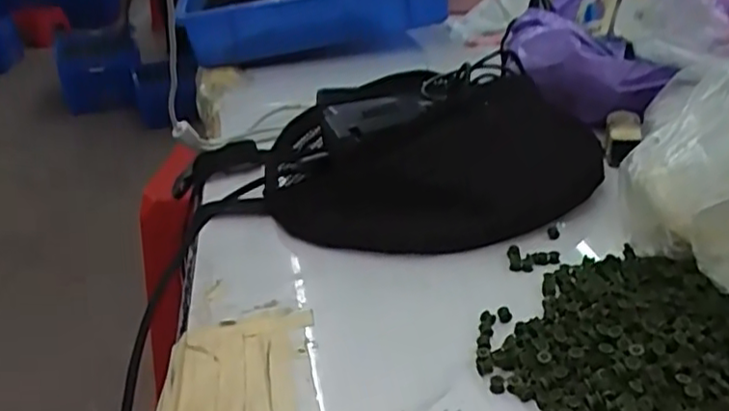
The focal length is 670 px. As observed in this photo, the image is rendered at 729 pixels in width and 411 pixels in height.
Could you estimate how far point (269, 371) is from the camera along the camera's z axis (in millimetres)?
353

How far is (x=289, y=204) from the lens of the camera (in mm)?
505

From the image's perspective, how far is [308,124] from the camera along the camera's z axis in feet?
1.90

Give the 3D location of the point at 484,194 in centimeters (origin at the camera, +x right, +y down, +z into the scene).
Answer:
(8.1, -0.7, 44.9)

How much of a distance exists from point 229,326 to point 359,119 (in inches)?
6.86

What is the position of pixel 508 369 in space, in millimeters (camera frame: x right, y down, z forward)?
(74, 84, 341)

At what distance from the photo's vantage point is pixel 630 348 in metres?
0.33

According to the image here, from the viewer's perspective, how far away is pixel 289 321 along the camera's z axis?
39.4cm

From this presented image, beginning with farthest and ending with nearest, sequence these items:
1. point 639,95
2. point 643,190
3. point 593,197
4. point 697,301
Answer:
point 639,95
point 593,197
point 643,190
point 697,301

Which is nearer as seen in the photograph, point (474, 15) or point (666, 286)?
point (666, 286)

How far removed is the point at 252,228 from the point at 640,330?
0.27m

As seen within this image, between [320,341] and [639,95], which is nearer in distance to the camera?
[320,341]

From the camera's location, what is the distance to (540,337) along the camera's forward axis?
352 millimetres

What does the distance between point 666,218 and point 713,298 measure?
0.05m

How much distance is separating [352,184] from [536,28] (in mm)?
294

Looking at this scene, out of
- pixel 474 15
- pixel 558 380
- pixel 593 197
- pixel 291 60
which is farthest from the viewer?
pixel 474 15

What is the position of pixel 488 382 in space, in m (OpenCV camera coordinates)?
(0.063, 0.090, 0.341)

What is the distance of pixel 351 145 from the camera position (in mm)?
461

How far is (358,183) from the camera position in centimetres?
44.5

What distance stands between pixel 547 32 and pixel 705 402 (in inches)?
15.67

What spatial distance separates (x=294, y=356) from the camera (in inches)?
14.47

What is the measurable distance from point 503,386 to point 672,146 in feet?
0.62

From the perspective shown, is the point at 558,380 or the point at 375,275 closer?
the point at 558,380
